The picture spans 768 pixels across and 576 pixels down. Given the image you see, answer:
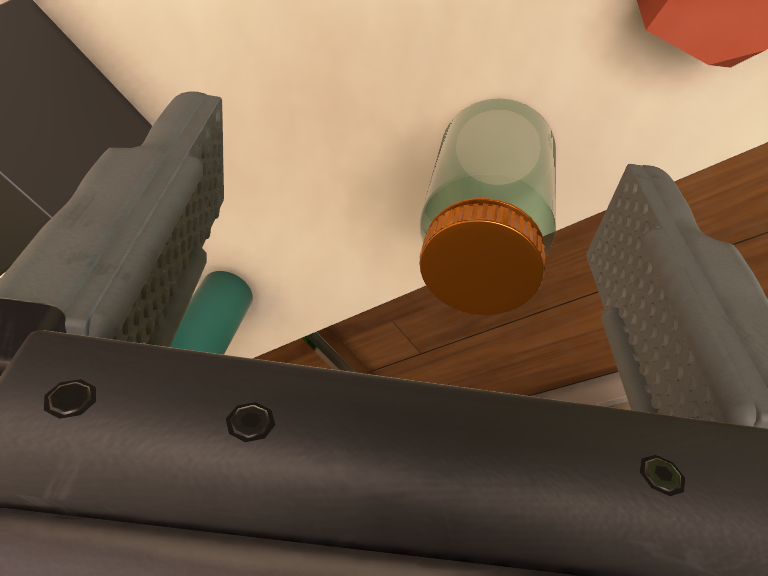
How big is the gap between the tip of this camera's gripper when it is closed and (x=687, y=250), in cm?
6.3

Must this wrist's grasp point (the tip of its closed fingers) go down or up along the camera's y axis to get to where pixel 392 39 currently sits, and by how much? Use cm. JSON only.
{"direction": "up", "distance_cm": 12.9}

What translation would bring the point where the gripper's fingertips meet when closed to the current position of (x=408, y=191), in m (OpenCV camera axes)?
(0.010, -0.045, 0.304)

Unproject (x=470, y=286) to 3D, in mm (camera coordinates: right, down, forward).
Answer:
(46, -1, 330)

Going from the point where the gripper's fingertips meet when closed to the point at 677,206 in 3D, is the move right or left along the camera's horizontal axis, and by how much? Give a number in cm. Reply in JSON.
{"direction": "right", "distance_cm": 5.4}

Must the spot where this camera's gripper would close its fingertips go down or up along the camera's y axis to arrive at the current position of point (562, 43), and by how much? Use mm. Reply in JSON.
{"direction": "up", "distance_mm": 119}

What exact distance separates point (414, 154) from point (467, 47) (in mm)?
83

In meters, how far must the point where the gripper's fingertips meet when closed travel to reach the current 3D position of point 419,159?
0.292

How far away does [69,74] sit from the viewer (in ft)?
1.372

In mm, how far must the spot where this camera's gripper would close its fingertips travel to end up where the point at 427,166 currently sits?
294

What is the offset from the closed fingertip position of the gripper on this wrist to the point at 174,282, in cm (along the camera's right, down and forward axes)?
(-4.9, 2.5, -3.0)

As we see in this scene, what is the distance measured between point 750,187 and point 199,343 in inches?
46.68

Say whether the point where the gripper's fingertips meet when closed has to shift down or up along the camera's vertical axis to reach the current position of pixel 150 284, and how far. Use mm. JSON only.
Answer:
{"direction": "down", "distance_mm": 26}

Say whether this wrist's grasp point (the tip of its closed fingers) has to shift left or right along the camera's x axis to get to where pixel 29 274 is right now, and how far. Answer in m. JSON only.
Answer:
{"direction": "left", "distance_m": 0.058}

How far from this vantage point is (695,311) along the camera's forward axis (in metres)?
0.106

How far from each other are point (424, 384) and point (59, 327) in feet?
0.160

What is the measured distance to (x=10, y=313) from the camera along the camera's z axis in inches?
3.10

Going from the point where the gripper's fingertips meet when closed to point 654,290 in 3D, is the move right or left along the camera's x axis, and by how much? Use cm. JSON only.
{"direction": "right", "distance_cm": 4.6}

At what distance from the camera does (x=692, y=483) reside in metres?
0.065

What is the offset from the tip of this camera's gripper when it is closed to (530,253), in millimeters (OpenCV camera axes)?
(65, 9, 157)
